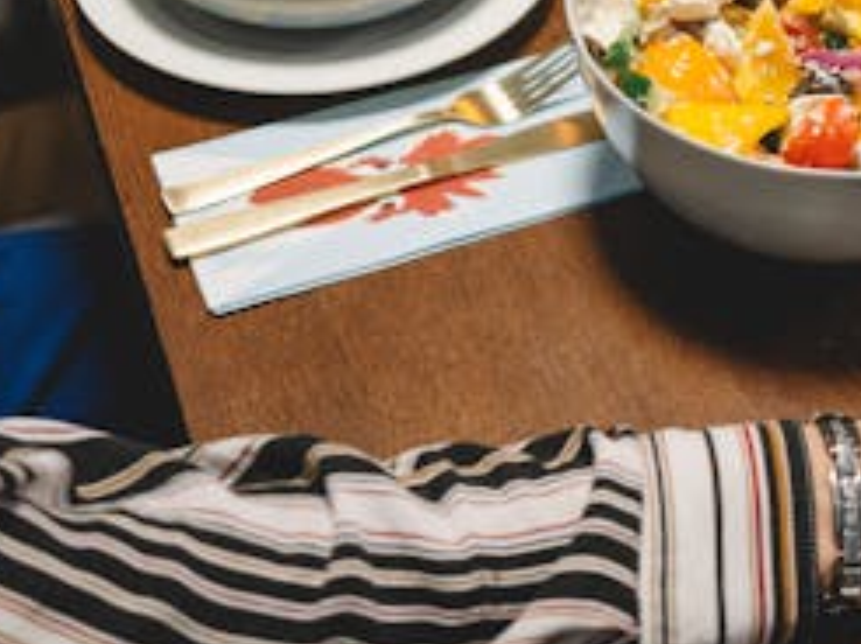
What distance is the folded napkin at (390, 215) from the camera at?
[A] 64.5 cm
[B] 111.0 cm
[B] 111.0 cm
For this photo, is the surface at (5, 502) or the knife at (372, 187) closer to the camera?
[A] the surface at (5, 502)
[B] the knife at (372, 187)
[A] the surface at (5, 502)
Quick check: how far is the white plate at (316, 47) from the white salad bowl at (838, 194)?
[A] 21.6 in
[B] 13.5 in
[B] 13.5 in
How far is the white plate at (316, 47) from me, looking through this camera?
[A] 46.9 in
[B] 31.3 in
[A] 46.9 in
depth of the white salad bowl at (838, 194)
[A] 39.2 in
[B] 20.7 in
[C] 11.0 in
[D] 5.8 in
[A] 39.2 in
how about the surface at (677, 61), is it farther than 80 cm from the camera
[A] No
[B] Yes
[B] Yes
